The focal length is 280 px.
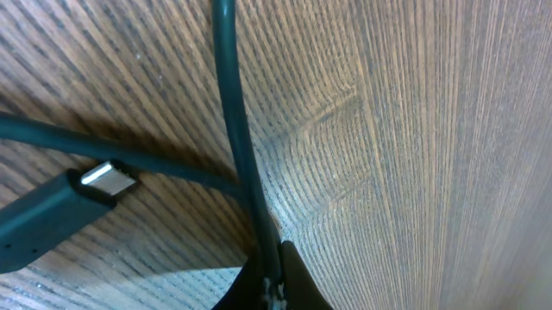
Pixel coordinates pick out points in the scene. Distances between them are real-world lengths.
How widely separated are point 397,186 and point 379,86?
5.3cm

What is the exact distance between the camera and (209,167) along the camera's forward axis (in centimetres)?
7.3

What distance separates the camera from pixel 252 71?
0.223ft

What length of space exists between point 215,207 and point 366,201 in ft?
0.220

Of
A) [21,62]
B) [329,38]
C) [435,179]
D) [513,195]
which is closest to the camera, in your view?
[21,62]

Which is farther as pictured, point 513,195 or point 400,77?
point 513,195

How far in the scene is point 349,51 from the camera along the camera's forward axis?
7.9 cm

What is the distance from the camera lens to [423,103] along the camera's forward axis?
0.350 ft

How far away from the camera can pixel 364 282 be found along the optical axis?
0.152 metres

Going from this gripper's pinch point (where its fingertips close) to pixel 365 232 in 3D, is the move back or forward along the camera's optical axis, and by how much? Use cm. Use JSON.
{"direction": "forward", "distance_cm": 3.3}

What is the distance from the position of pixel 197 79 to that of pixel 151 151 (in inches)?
0.76

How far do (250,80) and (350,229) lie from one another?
0.082 m

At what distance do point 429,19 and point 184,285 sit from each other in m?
0.115

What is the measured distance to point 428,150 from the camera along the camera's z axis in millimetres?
123

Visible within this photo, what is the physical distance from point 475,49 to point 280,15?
0.088 m

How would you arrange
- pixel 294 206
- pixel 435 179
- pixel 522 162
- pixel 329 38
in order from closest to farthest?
pixel 329 38 → pixel 294 206 → pixel 435 179 → pixel 522 162

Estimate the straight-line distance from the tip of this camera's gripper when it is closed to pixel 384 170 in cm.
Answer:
5.6

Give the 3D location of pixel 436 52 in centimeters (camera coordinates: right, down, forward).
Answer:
(5.6, -3.6, 9.7)

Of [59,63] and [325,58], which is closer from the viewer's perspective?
[59,63]

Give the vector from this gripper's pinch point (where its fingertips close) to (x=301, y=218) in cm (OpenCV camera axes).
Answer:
(1.0, -1.1, 0.5)

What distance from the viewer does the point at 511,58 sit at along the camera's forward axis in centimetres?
12.4

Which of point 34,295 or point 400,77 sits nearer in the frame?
point 34,295

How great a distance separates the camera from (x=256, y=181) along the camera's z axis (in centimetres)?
7.7

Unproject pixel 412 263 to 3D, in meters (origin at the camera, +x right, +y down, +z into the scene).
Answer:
(0.085, 0.068, 0.174)

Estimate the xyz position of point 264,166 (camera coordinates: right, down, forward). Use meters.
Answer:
(-0.004, 0.003, 0.082)

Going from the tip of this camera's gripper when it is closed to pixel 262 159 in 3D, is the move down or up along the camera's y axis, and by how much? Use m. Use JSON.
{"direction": "up", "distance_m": 0.033}

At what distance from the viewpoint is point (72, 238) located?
63mm
